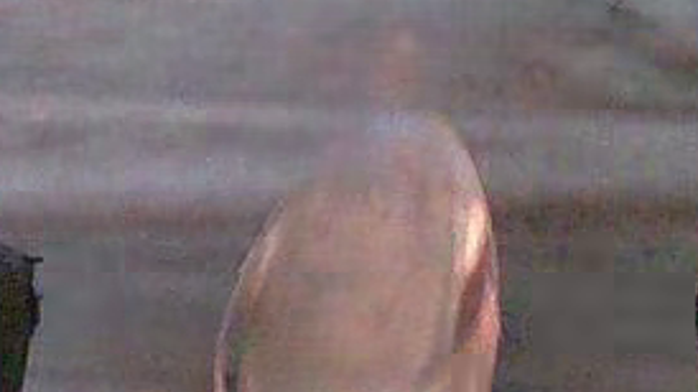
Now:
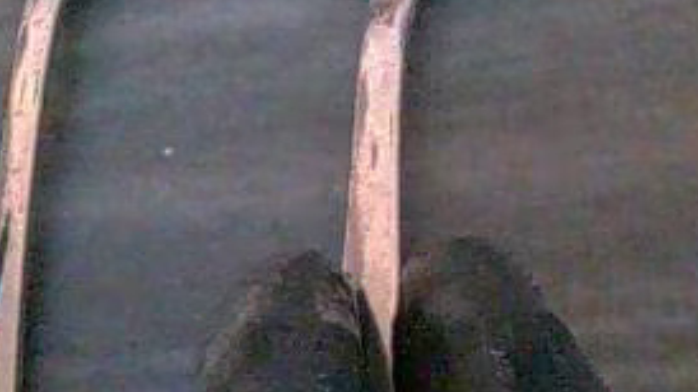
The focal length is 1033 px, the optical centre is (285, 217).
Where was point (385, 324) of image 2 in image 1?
out of view
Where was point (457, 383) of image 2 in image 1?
on the gripper
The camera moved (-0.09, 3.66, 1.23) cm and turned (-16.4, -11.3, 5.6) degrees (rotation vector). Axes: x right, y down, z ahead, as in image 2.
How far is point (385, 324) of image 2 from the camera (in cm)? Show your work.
Same point in image 1: out of view, so can't triangulate
Depth by eye: about 11.0 cm
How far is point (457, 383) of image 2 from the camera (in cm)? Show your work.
Same point in image 1: it moves with the camera, so can't triangulate
Depth by eye: about 7.7 cm
